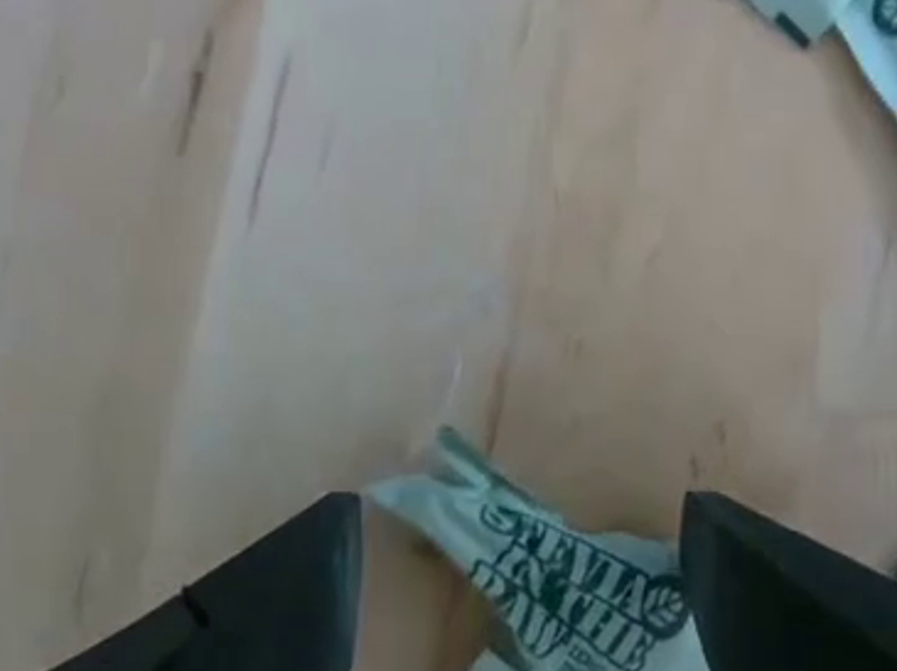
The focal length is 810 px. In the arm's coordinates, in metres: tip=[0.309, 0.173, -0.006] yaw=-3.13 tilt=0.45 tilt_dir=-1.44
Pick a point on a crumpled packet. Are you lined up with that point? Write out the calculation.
Crumpled packet: at (581, 605)
Where the gripper would land: (542, 534)
Error right in the image ≈ 0.005 m
Error up in the image ≈ -0.009 m
Image right, in the arm's axes = (cos(yaw), sin(yaw)) = (cos(-3.13), sin(-3.13)) = (-1.000, -0.012)
Image up, in the arm's axes = (-sin(yaw), cos(yaw)) = (0.012, -1.000)
Move = error right × image right + error up × image up = 0.005 × (-1.000, -0.012) + (-0.009) × (0.012, -1.000) = (-0.005, 0.009) m
Goal = tip + move = (0.309, 0.173) + (-0.005, 0.009) = (0.304, 0.182) m
Length of the move = √((-0.005)² + 0.009²) = 0.010 m
Lined up (within 0.02 m)? 0.010 < 0.02, so yes
